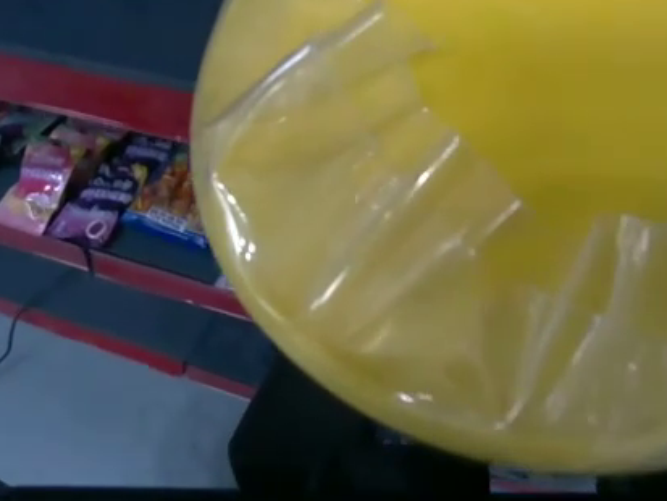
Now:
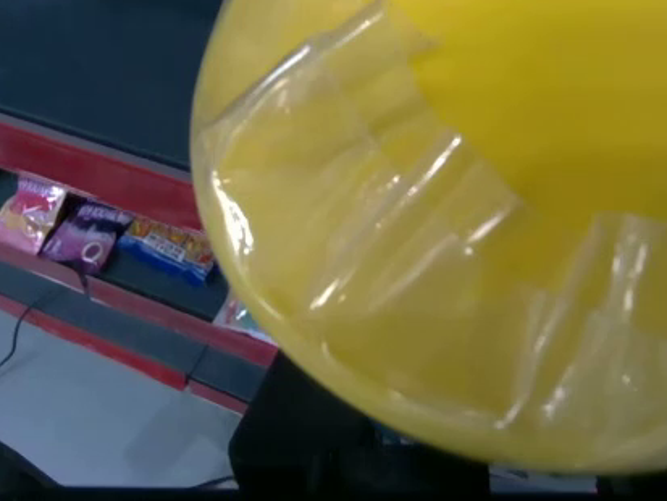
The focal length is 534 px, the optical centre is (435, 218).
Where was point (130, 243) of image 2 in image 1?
[132, 218]
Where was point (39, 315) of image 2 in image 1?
[35, 313]
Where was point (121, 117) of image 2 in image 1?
[147, 53]
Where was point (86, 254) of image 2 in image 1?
[90, 231]
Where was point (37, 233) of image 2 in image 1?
[41, 216]
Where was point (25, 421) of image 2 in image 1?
[22, 417]
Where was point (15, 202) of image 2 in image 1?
[18, 189]
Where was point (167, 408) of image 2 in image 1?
[164, 395]
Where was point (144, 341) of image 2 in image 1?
[140, 332]
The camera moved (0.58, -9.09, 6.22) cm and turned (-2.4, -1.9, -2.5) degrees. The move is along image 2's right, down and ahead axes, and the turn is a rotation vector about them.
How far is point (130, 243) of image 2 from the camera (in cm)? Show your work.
Match in image 1: (132, 218)
Lens distortion: small
With the camera's turn undone = (132, 218) rotated by (2.4, 1.9, 2.5) degrees = (155, 183)
Parallax in y = 183 − 243 = -60 px
Pixels from centre = 183 − 218 = -35 px
Depth = (focal length × move down − pixels from centre × move ahead) ÷ parallax = (534 × (-9.09) − (-35) × 6.22) ÷ (-60) = (-4854.06 − (-217.7)) ÷ (-60) = -4636.36 ÷ (-60) = 77.3 cm
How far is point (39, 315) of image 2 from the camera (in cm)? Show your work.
Match in image 1: (35, 313)
Lens distortion: small
With the camera's turn undone = (35, 313) rotated by (2.4, 1.9, 2.5) degrees = (61, 272)
Parallax in y = 272 − 315 = -43 px
Pixels from centre = 272 − 218 = 54 px
Depth = (focal length × move down − pixels from centre × move ahead) ÷ parallax = (534 × (-9.09) − 54 × 6.22) ÷ (-43) = (-4854.06 − 335.88) ÷ (-43) = -5189.94 ÷ (-43) = 120.7 cm
